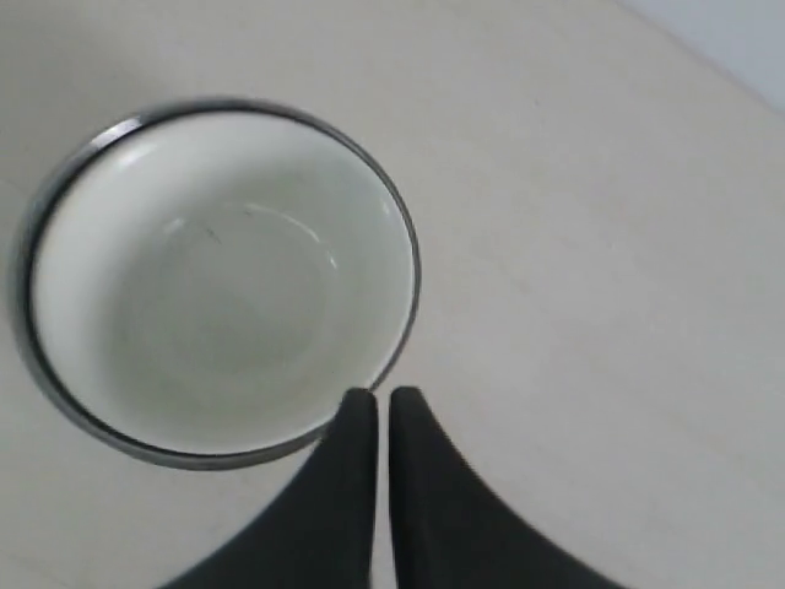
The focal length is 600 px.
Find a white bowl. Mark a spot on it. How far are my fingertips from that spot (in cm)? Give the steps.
Where the fingertips would meet: at (388, 430), depth ≈ 12.0 cm
White bowl: at (216, 279), depth ≈ 26.2 cm
Forward = object depth - fingertip depth = 26.2 - 12.0 = 14.2 cm
Right of the fingertips ≈ -7.5 cm
Down from the fingertips ≈ -2.8 cm
Straight-line distance = √(forward² + right² + down²) = √(14.2² + (-7.5)² + (-2.8)²) = 16.3 cm
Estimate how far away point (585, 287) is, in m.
0.33
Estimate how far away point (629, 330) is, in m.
0.32
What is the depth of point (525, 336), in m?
0.31
